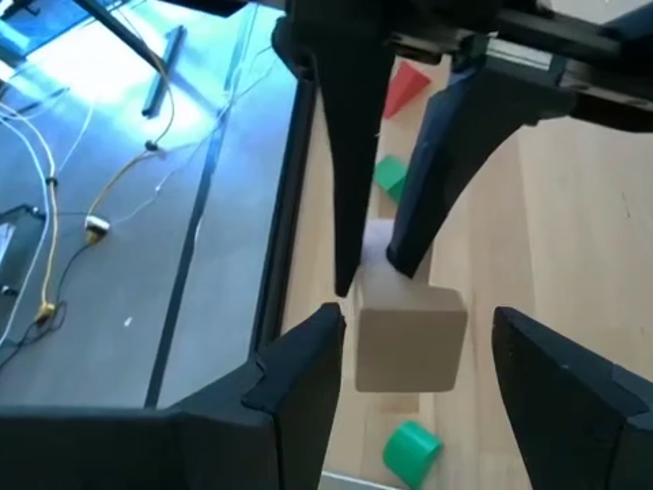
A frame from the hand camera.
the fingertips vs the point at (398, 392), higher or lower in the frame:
higher
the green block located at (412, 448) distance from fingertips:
24.3 cm
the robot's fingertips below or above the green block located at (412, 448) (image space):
above
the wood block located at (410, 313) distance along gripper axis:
1.5 cm
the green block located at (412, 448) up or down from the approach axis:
down
